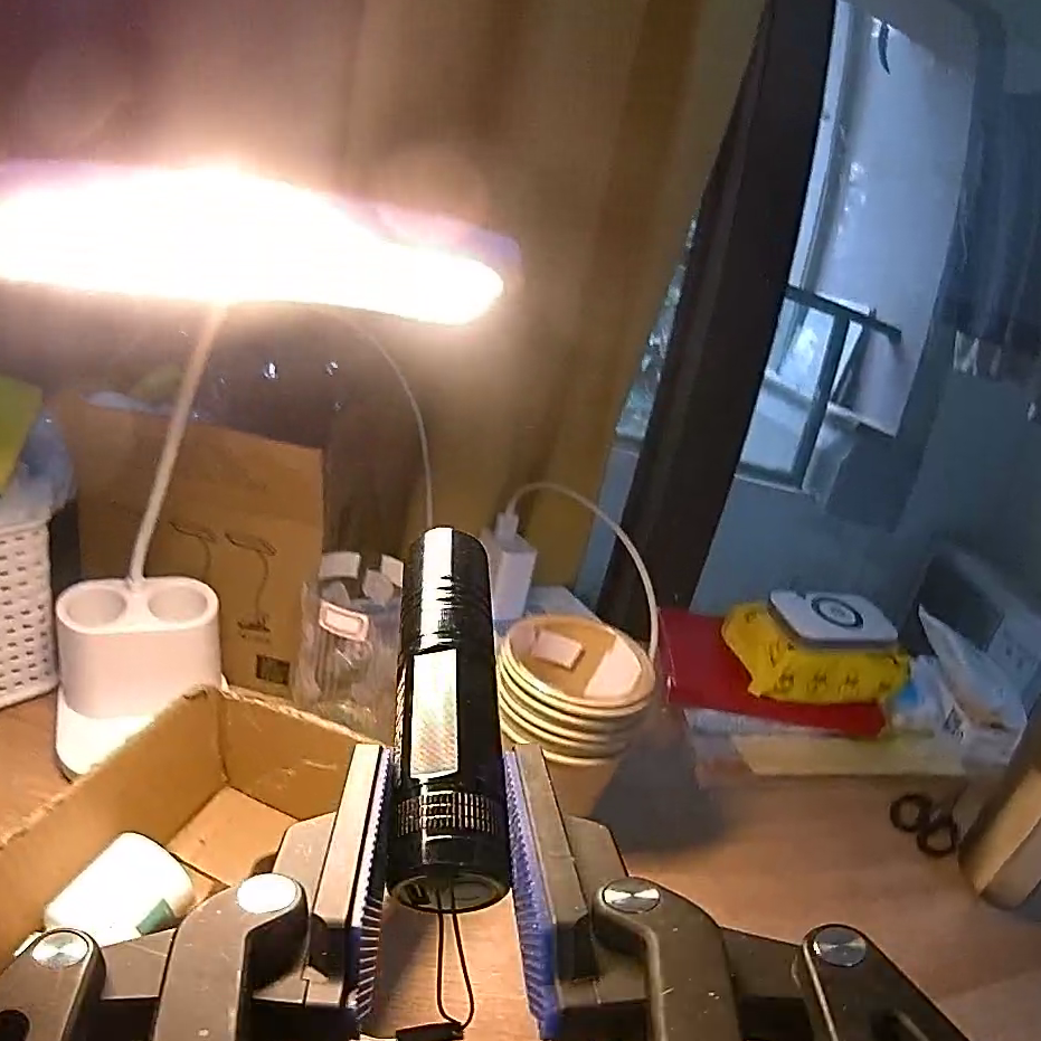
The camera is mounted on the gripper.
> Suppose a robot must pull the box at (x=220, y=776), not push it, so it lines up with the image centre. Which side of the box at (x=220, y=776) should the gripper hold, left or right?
right
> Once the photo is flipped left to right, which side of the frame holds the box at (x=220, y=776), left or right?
right
